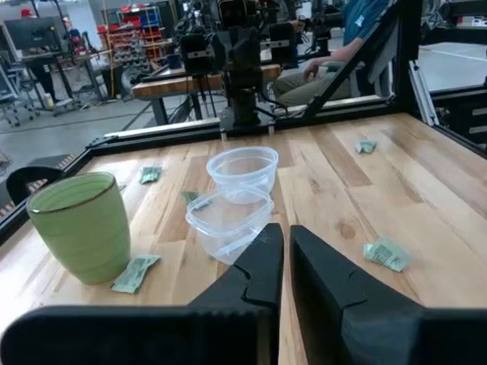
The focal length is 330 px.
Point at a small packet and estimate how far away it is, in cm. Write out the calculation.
Position in the image: (381, 252)
Edges: (365, 243), (408, 261)
Apparent span = sqrt((408 - 365)^2 + (261 - 243)^2) = 47 px
Real span ≈ 4.7 cm
Distance = focal length * real span / apparent span = 330 * 4.7 / 47 = 33.0 cm
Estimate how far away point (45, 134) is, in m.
3.886
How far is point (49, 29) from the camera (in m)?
4.117
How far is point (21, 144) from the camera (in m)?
3.662
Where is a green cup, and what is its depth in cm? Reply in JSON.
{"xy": [75, 208], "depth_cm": 32.3}
